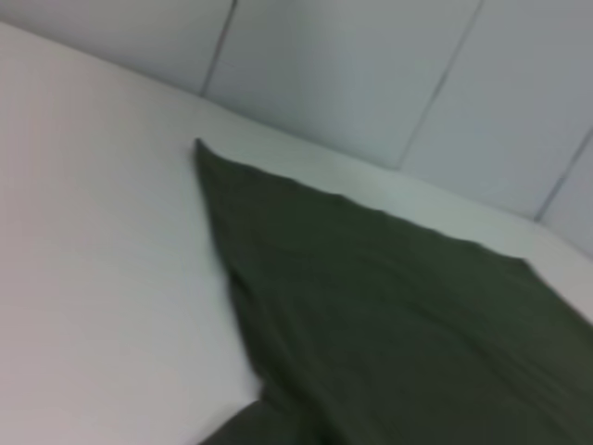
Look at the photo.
How far does the camera sit from the point at <51, 149> (cm)? Use a full sentence. Answer: From the lens, the point at <51, 149> is about 49.4 centimetres away.
The point at <98, 351> is how far from the camera (cm)? Use a full sentence. Answer: The camera sees the point at <98, 351> at a depth of 29.4 centimetres.
which of the point at <480, 137> and the point at <483, 335> does the camera see from farther away
Use a full sentence. Answer: From the camera's viewpoint, the farther of the point at <480, 137> and the point at <483, 335> is the point at <480, 137>.
